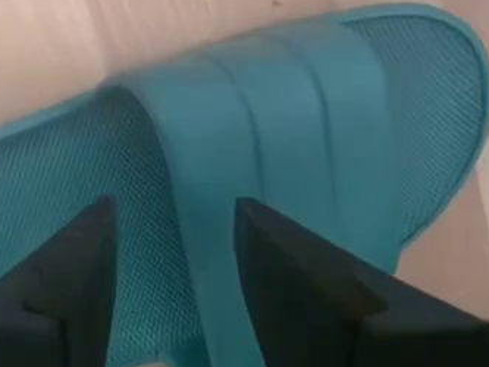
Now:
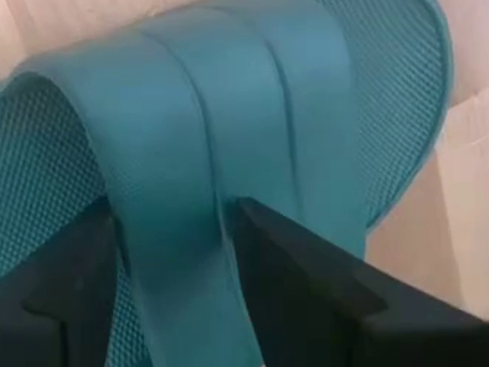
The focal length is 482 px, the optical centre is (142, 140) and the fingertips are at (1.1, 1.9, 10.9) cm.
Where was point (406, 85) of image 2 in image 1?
[447, 111]
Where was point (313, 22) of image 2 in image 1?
[353, 54]
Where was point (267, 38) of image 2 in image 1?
[311, 66]
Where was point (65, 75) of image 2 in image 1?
[141, 89]
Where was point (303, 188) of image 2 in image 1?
[340, 200]
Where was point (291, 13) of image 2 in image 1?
[333, 45]
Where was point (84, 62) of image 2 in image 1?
[156, 79]
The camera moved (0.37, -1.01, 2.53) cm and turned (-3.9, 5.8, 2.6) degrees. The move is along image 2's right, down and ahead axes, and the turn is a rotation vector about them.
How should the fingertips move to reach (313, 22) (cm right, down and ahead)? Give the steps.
In image 1: (353, 54)
Lens distortion: small
With the camera's turn undone = (353, 54) rotated by (3.9, -5.8, -2.6) degrees = (295, 15)
Shift in x = 295 - 313 = -18 px
Pixels from centre = 295 - 142 = 153 px
Depth = (focal length × move right - pixels from centre × move ahead) / shift = (482 × 0.37 - 153 × 2.53) / (-18) = (178.34 - 387.09) / (-18) = -208.75 / (-18) = 11.6 cm
Right of the camera = (x - centre x) × depth / focal length = (313 - 142) × 11.6 / 482 = 4.1 cm
Down from the camera = (y - centre y) × depth / focal length = (22 - 140) × 11.6 / 482 = -2.8 cm
From the fingertips = (right, down, depth) - fingertips = (4.1, -2.8, 11.6) - (1.1, 1.9, 10.9) = (3.0, -4.7, 0.7) cm
Would the fingertips close on that exact spot? no
